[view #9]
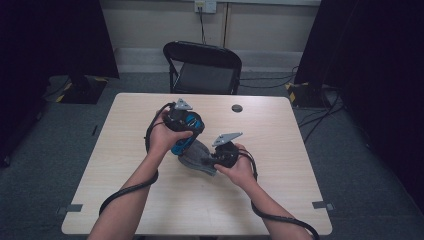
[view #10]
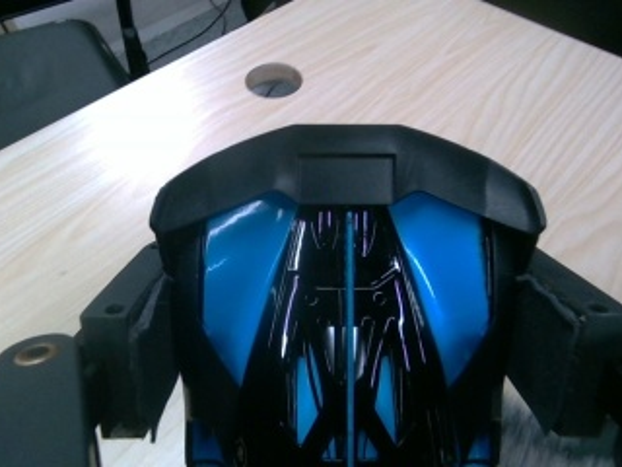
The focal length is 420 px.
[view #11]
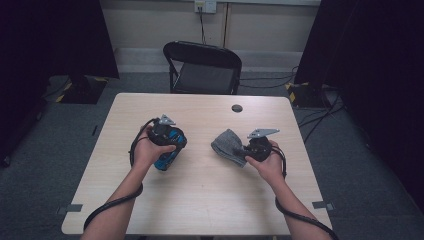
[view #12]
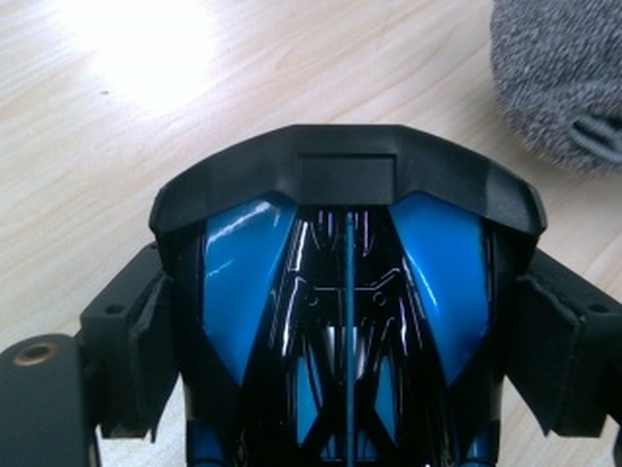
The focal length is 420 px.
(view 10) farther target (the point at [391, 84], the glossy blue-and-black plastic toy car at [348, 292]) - The point at [391, 84]
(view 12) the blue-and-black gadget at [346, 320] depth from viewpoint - 3.0 inches
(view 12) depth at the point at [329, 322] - 3.0 inches
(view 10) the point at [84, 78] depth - 28.2 inches
